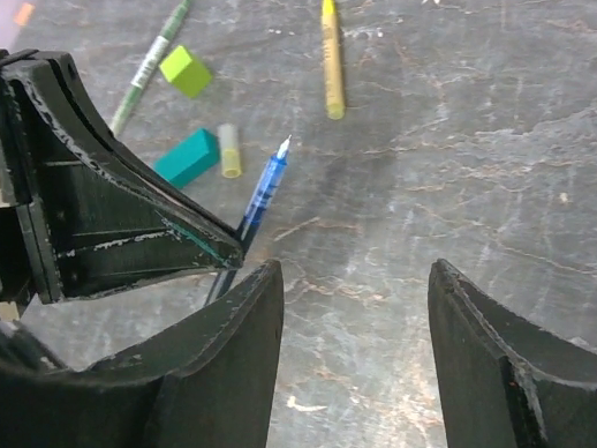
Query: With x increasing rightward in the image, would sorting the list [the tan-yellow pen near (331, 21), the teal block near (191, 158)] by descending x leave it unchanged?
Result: yes
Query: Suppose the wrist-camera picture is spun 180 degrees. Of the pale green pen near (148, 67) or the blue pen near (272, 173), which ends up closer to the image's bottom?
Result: the pale green pen
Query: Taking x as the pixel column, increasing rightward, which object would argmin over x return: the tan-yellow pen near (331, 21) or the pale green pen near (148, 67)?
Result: the pale green pen
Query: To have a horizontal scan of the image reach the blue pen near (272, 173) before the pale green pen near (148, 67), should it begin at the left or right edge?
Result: right
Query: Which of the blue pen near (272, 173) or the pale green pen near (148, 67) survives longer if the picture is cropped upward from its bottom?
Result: the pale green pen
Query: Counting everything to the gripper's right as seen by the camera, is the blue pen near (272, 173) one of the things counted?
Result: no
